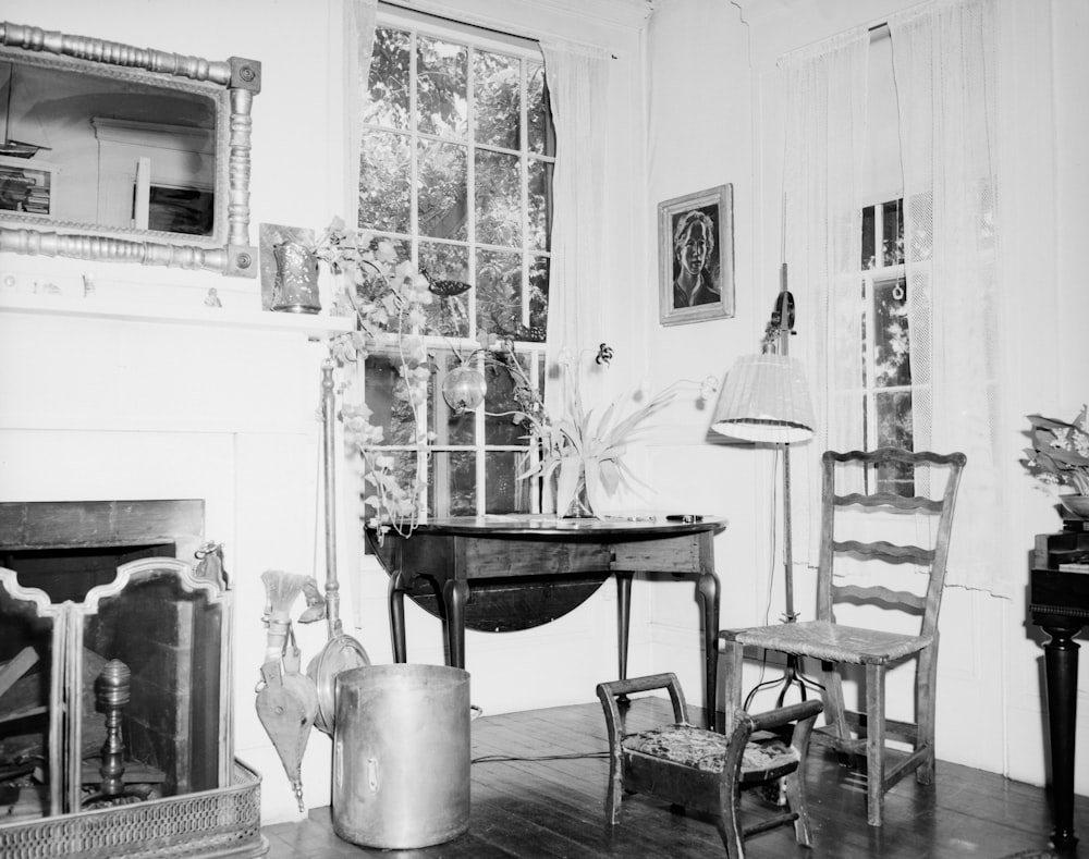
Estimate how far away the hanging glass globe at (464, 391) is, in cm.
366.2
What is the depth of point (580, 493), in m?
3.844
